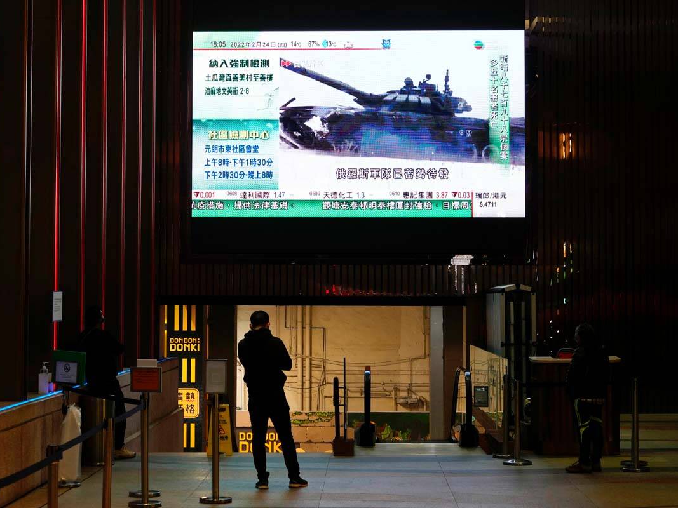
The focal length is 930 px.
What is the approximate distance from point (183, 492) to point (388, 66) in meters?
7.33

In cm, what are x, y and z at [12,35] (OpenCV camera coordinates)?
(-286, -192, 813)

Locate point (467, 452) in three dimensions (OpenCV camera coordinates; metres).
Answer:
(1.46, 2.26, 10.60)

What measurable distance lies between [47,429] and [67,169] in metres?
3.33

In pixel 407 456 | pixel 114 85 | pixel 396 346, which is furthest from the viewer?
pixel 396 346

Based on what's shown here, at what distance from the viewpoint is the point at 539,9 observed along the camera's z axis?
13740 mm

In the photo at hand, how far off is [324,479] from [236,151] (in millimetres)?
5998

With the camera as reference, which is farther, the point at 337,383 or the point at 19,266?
the point at 337,383

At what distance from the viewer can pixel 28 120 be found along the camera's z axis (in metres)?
8.07

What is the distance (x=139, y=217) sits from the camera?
12910 millimetres

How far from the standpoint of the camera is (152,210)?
13426 mm

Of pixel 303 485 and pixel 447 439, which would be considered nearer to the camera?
pixel 303 485

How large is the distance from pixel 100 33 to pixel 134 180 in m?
2.15

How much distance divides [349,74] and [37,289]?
592 centimetres

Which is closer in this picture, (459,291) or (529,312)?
(529,312)

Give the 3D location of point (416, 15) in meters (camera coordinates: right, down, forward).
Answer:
(1.10, -3.38, 13.18)

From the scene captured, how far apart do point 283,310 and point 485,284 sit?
7268 mm

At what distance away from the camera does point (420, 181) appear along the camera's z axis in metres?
13.0

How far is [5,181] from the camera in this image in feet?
26.1

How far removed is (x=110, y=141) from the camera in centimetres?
1211

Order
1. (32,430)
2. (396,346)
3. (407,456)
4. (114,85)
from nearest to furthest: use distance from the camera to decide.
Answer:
(32,430)
(407,456)
(114,85)
(396,346)

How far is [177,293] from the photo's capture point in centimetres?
1371

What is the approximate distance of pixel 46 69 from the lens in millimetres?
9300
